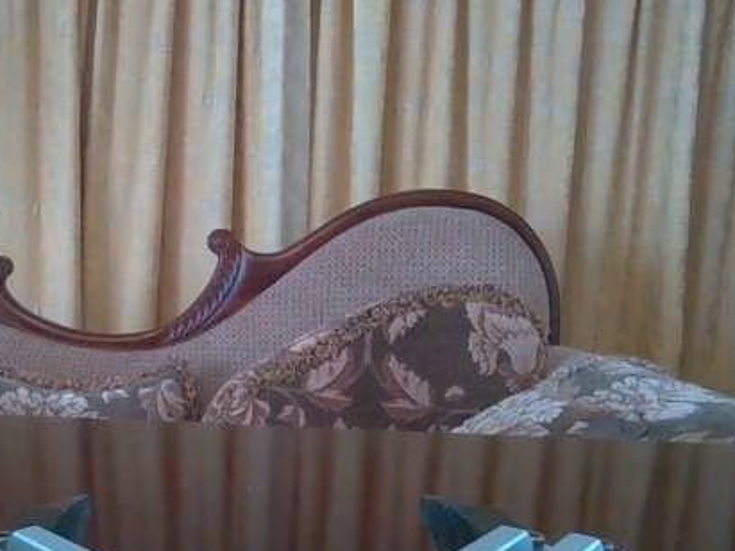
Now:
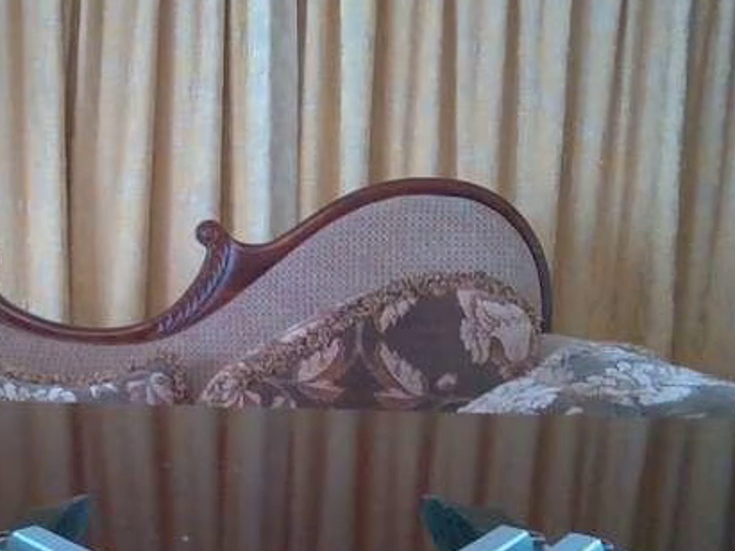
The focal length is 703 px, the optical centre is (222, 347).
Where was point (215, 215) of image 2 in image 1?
[227, 224]
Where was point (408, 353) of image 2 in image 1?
[416, 364]
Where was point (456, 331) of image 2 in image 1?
[464, 343]
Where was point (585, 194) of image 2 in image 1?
[596, 205]
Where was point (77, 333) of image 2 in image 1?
[90, 339]
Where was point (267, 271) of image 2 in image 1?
[278, 279]
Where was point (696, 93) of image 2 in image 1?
[708, 107]
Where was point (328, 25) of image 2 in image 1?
[341, 36]
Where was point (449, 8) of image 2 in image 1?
[462, 19]
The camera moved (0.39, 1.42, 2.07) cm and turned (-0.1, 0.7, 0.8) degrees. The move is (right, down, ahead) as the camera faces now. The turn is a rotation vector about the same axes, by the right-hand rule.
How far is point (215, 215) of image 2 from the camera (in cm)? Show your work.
Same point in image 1: (227, 224)
Lens distortion: small
With the camera's turn undone = (227, 224) rotated by (0.1, -0.7, -0.8) degrees = (217, 223)
Shift in y = 223 - 215 = 8 px, too small to triangulate
Depth by eye ≈ 215.6 cm
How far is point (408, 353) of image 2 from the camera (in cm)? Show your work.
Same point in image 1: (416, 364)
Lens distortion: small
With the camera's turn undone = (416, 364) rotated by (0.1, -0.7, -0.8) degrees = (407, 360)
Shift in y = 360 - 353 = 7 px, too small to triangulate
Depth by eye ≈ 140.3 cm
